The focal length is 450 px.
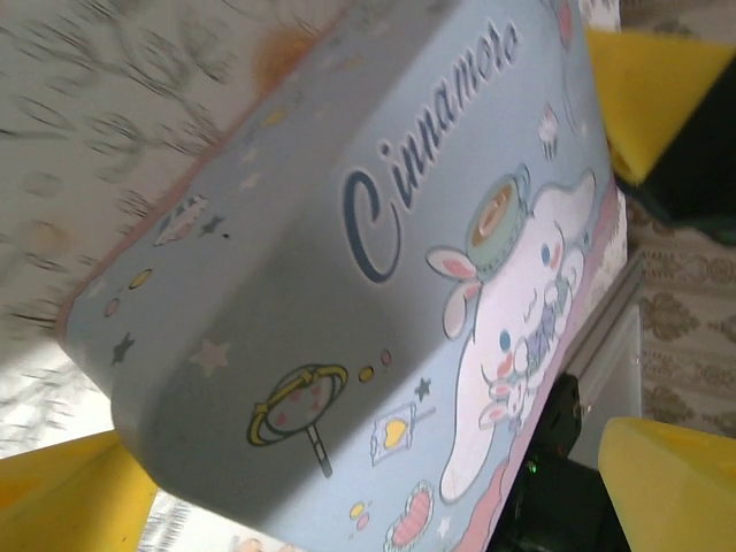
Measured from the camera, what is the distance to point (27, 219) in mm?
110

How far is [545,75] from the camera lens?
0.127 m

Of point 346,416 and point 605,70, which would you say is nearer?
point 346,416

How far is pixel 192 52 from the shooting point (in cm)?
13.3

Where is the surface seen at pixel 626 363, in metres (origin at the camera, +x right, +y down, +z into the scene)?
(0.288, 0.099, 0.504)

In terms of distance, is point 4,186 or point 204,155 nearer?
point 4,186

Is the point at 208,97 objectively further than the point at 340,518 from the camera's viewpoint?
Yes

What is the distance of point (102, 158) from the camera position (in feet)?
0.393

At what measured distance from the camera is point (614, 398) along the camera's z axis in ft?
1.612

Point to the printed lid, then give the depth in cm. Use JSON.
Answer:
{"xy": [380, 265], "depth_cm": 9.2}

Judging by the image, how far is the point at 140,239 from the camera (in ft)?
0.406

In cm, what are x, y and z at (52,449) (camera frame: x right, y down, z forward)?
(-5.7, 3.1, 7.9)

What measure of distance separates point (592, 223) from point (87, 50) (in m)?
0.173

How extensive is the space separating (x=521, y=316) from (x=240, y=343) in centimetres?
9.4

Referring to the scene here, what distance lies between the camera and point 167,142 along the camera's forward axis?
131mm

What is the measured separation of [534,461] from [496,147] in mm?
267

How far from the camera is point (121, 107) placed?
4.78 inches

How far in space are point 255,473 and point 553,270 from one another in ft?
0.383
